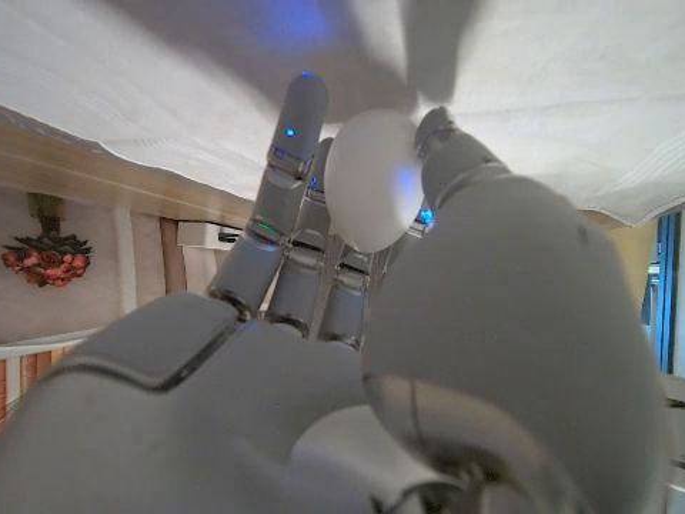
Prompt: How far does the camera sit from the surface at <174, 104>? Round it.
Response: 16 cm

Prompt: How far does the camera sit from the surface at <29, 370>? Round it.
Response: 41 cm

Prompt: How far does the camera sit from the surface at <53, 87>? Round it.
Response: 15 cm

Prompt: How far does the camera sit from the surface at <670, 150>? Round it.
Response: 17 cm

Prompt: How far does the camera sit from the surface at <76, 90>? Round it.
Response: 15 cm

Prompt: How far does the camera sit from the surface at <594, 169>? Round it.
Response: 20 cm

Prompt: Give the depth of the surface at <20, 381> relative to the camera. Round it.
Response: 40 cm

